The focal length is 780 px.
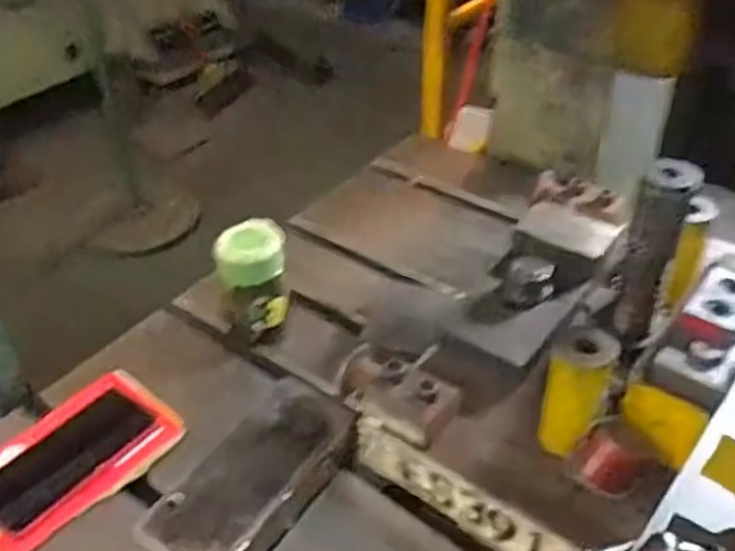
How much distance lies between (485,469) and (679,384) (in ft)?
0.477

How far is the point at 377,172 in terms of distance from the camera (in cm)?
112.4

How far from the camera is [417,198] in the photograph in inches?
43.54

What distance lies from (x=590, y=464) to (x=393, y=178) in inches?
25.51

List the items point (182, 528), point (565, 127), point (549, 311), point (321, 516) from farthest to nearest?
point (565, 127)
point (549, 311)
point (321, 516)
point (182, 528)

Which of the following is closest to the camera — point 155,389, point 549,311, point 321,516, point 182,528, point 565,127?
point 182,528

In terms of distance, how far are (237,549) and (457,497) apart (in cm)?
16.0

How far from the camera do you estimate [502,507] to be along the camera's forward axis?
546 mm

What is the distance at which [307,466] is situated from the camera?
1.901ft

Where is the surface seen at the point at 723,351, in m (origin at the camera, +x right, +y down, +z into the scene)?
(0.243, 0.052, 0.531)

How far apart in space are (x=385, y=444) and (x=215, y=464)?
12.7 cm

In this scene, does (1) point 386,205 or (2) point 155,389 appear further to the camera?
(1) point 386,205

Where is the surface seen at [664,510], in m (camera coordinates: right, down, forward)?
(0.167, 0.132, 0.439)

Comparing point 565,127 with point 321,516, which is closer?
point 321,516

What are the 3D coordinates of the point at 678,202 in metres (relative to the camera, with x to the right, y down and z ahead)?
(0.213, -0.050, 0.531)

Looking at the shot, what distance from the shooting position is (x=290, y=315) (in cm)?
86.8

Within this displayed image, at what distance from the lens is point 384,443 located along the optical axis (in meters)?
0.597

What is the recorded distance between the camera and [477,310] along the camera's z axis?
2.222 ft

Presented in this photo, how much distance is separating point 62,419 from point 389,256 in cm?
45.3

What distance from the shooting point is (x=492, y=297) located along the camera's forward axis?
0.675 metres

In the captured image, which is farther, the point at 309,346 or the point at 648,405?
the point at 309,346

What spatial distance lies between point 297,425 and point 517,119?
0.671 metres

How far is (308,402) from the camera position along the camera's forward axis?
598 mm
